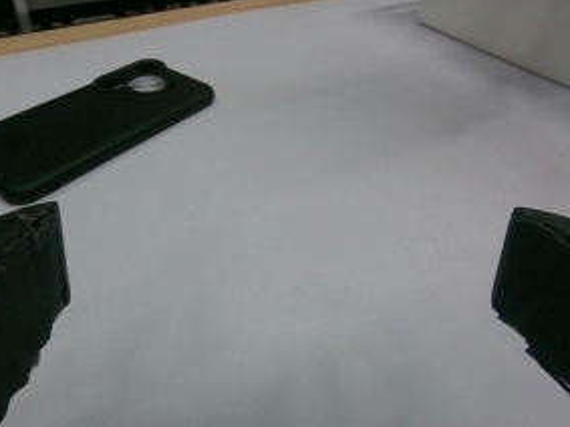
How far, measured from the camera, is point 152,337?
0.576 ft

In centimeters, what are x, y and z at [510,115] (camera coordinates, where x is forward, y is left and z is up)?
(34.8, -17.0, 7.4)

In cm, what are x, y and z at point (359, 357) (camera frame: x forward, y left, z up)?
(18.1, -2.9, -5.8)

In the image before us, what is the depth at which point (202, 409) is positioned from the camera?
0.157 m

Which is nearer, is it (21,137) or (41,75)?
(21,137)

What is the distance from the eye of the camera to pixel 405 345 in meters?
0.188

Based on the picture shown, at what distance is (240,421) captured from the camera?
0.512 ft

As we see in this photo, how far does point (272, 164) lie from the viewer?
0.892 ft

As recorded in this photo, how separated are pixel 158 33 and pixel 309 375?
36.5 centimetres

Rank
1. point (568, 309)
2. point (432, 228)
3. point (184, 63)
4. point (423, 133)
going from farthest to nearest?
point (184, 63) > point (423, 133) > point (432, 228) > point (568, 309)

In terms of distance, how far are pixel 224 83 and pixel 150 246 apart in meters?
0.181

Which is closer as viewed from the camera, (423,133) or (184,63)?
(423,133)

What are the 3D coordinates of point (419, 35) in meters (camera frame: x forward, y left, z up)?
(0.463, -0.138, 0.184)

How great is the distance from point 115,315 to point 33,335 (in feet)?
0.378

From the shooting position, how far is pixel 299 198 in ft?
0.822

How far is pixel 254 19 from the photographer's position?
0.463 m

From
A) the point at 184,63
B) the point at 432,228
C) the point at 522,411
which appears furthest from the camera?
the point at 184,63

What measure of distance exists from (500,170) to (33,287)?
0.288m

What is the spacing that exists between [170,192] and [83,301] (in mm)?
80

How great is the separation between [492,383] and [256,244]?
115 mm

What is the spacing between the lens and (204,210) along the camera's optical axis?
0.769ft

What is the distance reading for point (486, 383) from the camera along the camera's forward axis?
180 mm

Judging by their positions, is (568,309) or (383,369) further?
(383,369)
